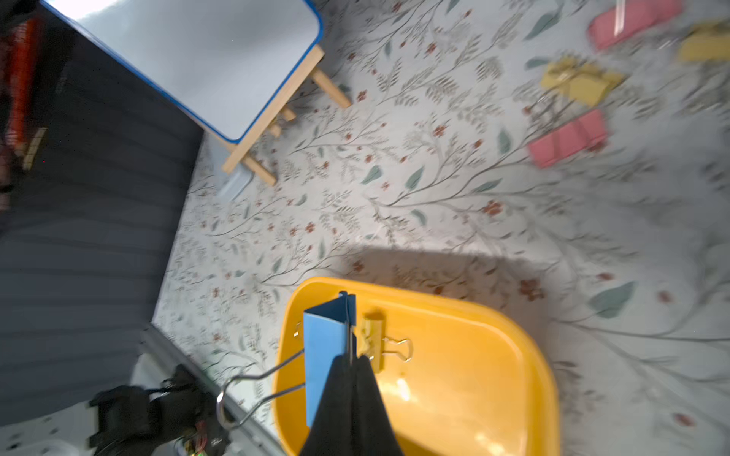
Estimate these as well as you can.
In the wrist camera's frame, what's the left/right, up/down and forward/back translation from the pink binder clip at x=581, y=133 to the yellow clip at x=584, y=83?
0.6 cm right; 4.2 cm up; 0.4 cm forward
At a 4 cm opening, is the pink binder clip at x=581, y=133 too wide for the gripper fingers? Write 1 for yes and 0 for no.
0
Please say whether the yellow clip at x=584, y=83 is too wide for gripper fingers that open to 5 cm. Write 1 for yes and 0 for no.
0
